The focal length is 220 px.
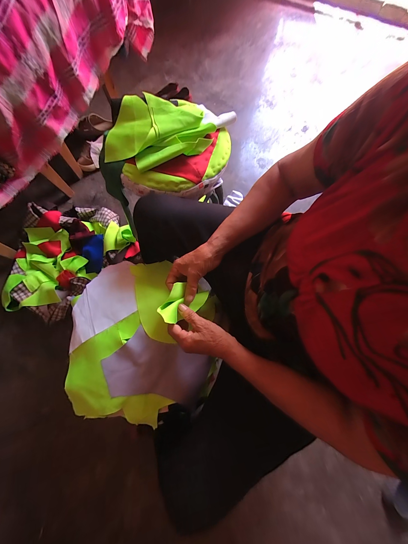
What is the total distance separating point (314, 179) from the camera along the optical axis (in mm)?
379

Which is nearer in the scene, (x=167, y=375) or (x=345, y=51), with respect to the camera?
(x=167, y=375)

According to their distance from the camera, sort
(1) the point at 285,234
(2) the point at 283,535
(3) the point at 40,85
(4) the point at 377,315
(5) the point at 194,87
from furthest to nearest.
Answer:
(5) the point at 194,87
(2) the point at 283,535
(3) the point at 40,85
(1) the point at 285,234
(4) the point at 377,315

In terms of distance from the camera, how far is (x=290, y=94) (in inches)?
47.69

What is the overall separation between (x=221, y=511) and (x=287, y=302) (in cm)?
33.6

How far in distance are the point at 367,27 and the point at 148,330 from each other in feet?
6.51

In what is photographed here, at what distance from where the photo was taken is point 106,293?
495 millimetres

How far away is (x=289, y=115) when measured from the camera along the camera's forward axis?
3.747 feet

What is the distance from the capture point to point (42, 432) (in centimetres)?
69.8

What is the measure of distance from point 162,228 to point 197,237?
0.08m

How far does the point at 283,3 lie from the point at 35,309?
225.8 cm

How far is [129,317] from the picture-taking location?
1.565 ft

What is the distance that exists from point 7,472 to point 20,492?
0.244 feet

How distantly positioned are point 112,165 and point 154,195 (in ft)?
0.45

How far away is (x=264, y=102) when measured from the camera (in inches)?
46.12

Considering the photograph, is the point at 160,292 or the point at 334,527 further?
the point at 334,527

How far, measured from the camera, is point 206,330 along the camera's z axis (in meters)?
0.38

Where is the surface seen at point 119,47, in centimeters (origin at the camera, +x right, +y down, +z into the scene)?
(-29.9, -78.2, 72.0)

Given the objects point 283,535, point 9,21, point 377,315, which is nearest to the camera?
point 377,315

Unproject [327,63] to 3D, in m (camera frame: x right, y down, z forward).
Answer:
(0.686, -1.184, 1.257)

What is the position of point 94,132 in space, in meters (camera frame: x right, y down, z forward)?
(-0.597, -0.749, 1.108)

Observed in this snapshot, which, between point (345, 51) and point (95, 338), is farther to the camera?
point (345, 51)

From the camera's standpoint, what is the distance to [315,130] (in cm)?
112.0
